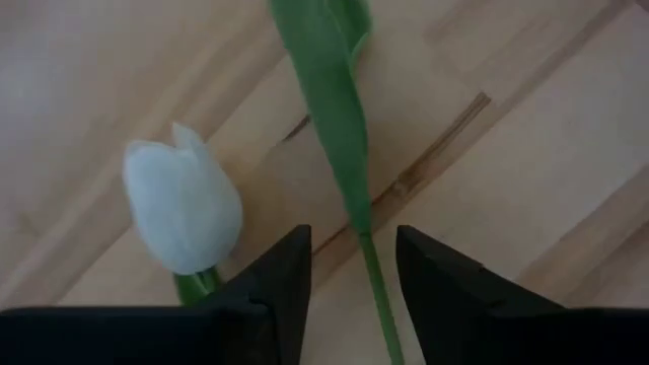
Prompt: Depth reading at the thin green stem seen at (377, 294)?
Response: Looks like 12 cm.

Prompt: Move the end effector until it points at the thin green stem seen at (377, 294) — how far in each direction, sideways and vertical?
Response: Move the gripper 1 cm right and 2 cm down.

